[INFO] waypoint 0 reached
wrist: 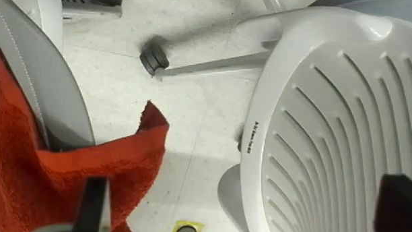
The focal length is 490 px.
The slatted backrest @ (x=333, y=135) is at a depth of 0.6 m.
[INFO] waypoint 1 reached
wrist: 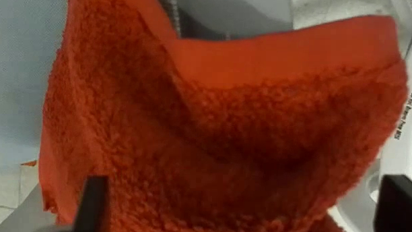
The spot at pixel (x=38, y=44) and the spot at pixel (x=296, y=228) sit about 0.6 m from each other.
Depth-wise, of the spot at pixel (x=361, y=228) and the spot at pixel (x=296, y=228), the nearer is the spot at pixel (x=296, y=228).
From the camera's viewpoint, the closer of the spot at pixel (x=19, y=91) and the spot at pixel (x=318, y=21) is the spot at pixel (x=19, y=91).
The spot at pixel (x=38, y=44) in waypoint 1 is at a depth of 0.6 m.
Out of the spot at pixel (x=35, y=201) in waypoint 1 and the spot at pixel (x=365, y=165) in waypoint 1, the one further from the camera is the spot at pixel (x=35, y=201) in waypoint 1.
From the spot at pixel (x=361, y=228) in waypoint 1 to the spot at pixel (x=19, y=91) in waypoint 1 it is 0.5 m.
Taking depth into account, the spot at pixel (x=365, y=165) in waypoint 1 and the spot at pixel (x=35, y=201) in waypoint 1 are 0.4 m apart.
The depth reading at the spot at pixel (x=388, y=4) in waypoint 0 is 0.7 m.
